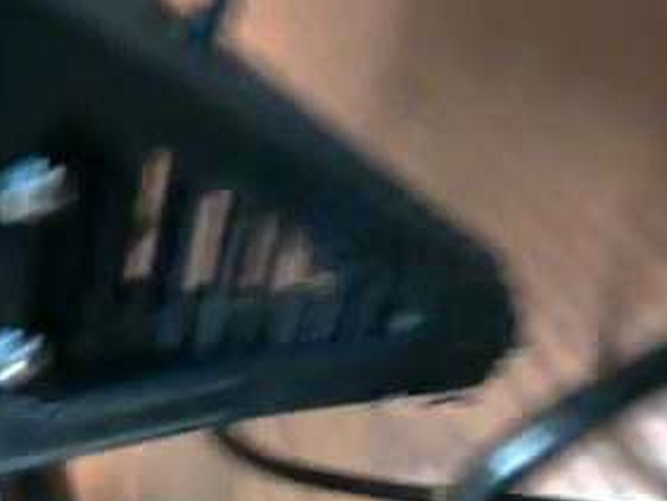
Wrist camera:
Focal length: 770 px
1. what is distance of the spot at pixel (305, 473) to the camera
about 0.23 metres
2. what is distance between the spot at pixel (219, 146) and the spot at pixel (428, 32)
about 0.15 metres
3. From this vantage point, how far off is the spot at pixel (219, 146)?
about 0.09 metres
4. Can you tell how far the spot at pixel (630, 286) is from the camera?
about 0.17 metres
